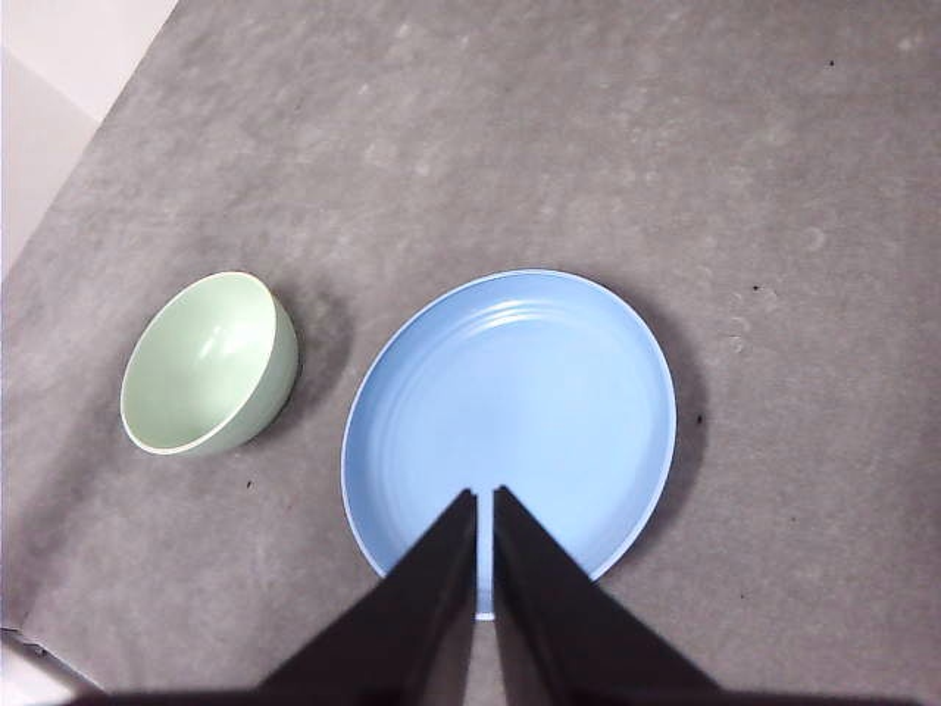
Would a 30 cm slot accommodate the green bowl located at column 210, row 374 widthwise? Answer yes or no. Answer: Yes.
